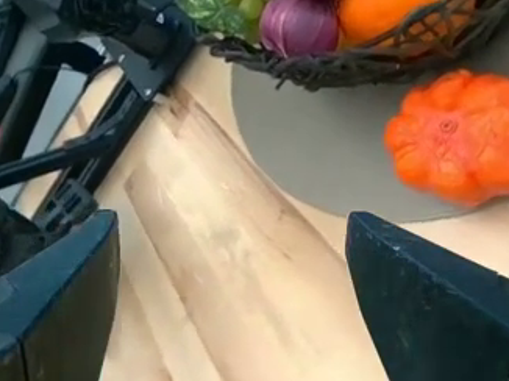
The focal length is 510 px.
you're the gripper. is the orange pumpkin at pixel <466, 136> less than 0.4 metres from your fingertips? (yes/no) Yes
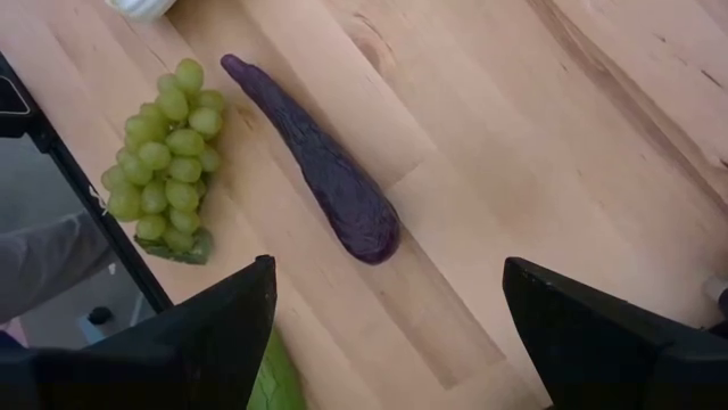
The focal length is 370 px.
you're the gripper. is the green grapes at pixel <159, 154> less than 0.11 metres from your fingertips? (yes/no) No
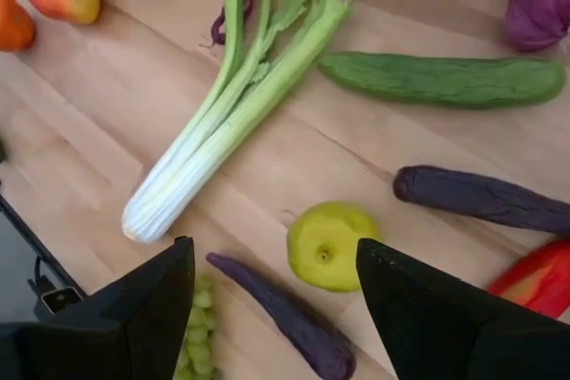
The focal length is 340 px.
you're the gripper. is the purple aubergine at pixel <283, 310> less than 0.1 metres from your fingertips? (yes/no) No
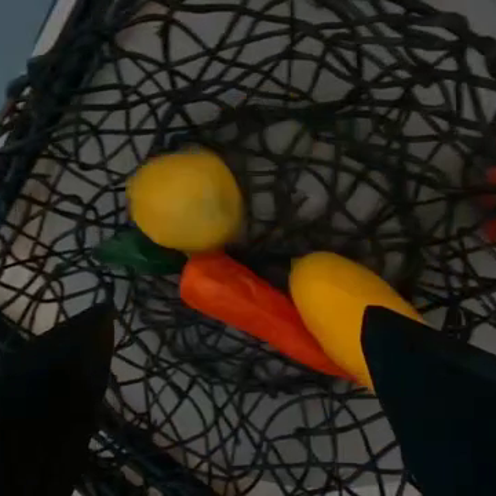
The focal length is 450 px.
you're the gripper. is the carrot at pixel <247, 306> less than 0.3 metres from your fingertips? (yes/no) Yes
